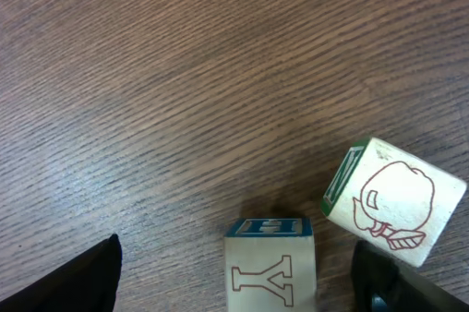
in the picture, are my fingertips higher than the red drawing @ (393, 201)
No
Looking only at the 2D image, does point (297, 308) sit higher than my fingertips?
No
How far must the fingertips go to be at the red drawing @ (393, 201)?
Roughly 2.0in
